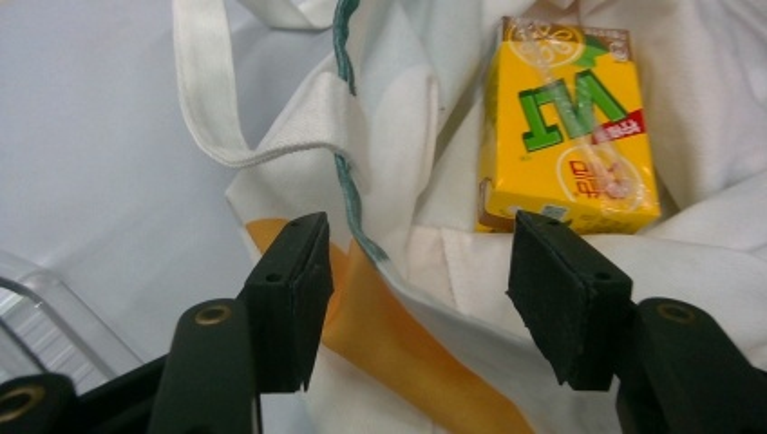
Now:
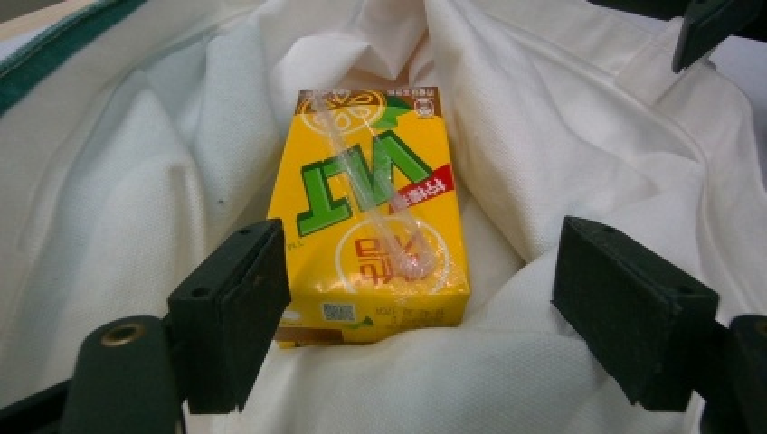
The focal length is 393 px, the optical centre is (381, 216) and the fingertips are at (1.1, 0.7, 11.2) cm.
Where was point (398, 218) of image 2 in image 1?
[600, 149]
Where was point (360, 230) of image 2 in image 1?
[572, 154]
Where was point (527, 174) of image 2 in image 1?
[710, 128]
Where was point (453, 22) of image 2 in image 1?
out of view
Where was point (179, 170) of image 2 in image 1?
[430, 80]
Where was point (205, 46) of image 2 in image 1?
out of view
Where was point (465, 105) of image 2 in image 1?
[663, 57]
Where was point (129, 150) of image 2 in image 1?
[394, 56]
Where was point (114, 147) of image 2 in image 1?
[384, 52]
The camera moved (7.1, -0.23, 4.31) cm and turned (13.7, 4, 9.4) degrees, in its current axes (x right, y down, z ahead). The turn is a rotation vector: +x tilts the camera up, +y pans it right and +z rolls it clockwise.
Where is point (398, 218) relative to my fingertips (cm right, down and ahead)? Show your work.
Match in image 1: (600, 149)
Lens distortion: small
Without the rotation = (600, 149) rotated by (-13.7, -4, -9.4) degrees = (556, 213)
Parallax in x = 556 − 398 = 158 px
Pixels from centre = 556 − 381 = 175 px
Depth = (focal length × move right − pixels from centre × move ahead) ÷ parallax = (393 × 7.1 − 175 × 4.31) ÷ 158 = (2790.3 − 754.25) ÷ 158 = 2036.05 ÷ 158 = 12.9 cm
Right of the camera = (x − centre x) × depth ÷ focal length = (398 − 381) × 12.9 ÷ 393 = 0.6 cm
Down from the camera = (y − centre y) × depth ÷ focal length = (218 − 216) × 12.9 ÷ 393 = 0.1 cm
Offset = (right, down, depth) − fingertips = (0.6, 0.1, 12.9) − (1.1, 0.7, 11.2) = (-0.5, -0.6, 1.7) cm
Between the fingers? no
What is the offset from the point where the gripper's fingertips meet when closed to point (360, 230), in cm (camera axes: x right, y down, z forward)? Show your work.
Match in image 1: (572, 154)
Lens distortion: small
Without the rotation = (572, 154) rotated by (-13.7, -4, -9.4) degrees = (532, 222)
Parallax in x = 532 − 360 = 172 px
Pixels from centre = 532 − 381 = 151 px
Depth = (focal length × move right − pixels from centre × move ahead) ÷ parallax = (393 × 7.1 − 151 × 4.31) ÷ 172 = (2790.3 − 650.81) ÷ 172 = 2139.49 ÷ 172 = 12.4 cm
Right of the camera = (x − centre x) × depth ÷ focal length = (360 − 381) × 12.4 ÷ 393 = -0.7 cm
Down from the camera = (y − centre y) × depth ÷ focal length = (230 − 216) × 12.4 ÷ 393 = 0.4 cm
Offset = (right, down, depth) − fingertips = (-0.7, 0.4, 12.4) − (1.1, 0.7, 11.2) = (-1.8, -0.3, 1.2) cm
Between the fingers? maybe
